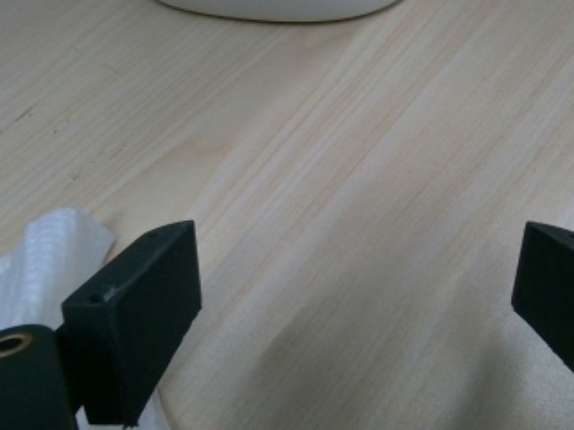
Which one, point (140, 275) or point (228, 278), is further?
point (228, 278)

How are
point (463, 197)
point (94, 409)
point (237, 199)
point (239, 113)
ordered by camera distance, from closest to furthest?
point (94, 409) → point (463, 197) → point (237, 199) → point (239, 113)

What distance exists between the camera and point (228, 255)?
0.14 meters

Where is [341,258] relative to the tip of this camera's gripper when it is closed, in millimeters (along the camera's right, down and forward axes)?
(-2, 7, 18)

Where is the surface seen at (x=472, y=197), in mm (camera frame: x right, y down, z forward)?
(64, -6, 130)

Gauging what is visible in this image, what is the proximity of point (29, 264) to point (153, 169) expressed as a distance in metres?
0.06

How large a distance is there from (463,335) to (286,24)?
0.538 ft

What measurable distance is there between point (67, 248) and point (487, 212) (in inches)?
5.40

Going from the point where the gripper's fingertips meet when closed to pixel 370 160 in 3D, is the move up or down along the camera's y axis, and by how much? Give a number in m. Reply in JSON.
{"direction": "up", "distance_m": 0.028}

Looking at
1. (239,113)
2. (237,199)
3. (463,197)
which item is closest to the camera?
(463,197)

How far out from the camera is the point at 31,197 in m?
0.17

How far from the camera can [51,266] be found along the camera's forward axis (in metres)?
0.12

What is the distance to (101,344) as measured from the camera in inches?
2.58

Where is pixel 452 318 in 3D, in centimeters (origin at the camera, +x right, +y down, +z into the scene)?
(5.0, 3.1, 11.3)

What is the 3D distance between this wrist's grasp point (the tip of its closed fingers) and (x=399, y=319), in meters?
0.03

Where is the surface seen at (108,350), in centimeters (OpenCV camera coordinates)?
(-2.9, 2.2, 6.6)

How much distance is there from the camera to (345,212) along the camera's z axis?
0.453ft

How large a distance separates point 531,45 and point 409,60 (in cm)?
5.2

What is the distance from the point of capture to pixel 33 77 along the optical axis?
0.710 ft

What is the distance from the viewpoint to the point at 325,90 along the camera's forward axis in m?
0.17

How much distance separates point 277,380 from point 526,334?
74 millimetres

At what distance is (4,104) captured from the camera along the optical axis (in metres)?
0.21

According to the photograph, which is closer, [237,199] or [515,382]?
[515,382]

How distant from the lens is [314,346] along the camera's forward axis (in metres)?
0.12

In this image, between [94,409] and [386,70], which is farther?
[386,70]

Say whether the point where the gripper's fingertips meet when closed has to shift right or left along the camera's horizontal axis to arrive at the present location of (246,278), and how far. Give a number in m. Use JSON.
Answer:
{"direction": "left", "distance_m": 0.034}

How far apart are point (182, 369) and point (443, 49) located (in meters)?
0.16
